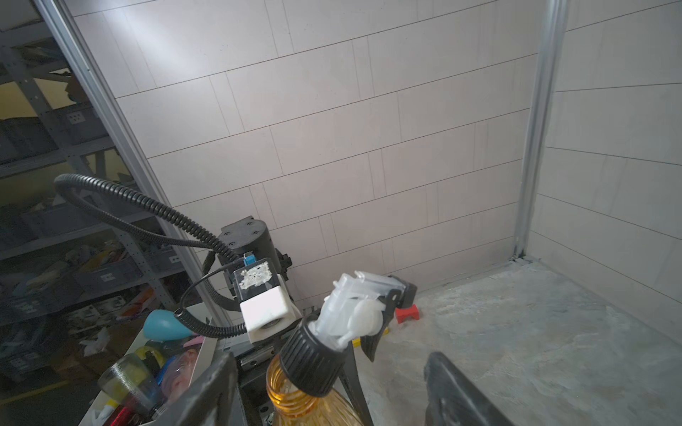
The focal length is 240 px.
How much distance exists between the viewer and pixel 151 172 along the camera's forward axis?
1.909 feet

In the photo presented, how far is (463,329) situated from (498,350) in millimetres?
82

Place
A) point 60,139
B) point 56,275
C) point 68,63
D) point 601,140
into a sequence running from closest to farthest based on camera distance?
point 68,63 → point 601,140 → point 60,139 → point 56,275

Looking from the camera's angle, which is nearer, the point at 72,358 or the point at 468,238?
the point at 468,238

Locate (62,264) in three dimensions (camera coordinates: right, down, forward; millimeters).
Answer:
(-2182, 285, 1938)

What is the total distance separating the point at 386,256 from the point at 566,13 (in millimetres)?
683

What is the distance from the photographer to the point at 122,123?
528mm

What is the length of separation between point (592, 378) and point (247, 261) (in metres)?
0.698

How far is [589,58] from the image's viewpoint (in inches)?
20.44

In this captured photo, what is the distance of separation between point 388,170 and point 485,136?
11.03 inches

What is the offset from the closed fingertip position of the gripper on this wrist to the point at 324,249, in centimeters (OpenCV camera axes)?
(-1.9, 1.8, 64.2)

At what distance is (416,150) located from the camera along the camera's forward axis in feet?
2.145

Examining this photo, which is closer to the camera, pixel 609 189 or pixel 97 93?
pixel 97 93

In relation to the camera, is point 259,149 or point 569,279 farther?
point 569,279

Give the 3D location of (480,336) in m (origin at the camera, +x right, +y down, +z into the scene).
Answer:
(0.373, 0.256, 0.594)

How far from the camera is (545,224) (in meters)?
0.717

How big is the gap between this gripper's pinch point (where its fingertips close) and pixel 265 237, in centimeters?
19.2

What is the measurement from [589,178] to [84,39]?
1145mm

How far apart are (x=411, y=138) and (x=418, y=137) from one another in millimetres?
19

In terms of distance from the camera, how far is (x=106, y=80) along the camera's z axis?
0.507 m

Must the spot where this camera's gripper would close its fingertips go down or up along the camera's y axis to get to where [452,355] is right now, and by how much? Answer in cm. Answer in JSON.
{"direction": "down", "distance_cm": 23.8}

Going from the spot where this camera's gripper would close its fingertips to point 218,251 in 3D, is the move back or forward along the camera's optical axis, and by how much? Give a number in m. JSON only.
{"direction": "forward", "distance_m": 0.109}

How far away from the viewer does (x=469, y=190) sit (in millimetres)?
722

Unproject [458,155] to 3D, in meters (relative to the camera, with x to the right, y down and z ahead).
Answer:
(0.362, -0.186, 0.673)

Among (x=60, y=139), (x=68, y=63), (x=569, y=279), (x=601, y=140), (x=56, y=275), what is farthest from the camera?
(x=56, y=275)

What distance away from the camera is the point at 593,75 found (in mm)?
520

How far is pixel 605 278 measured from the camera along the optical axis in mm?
600
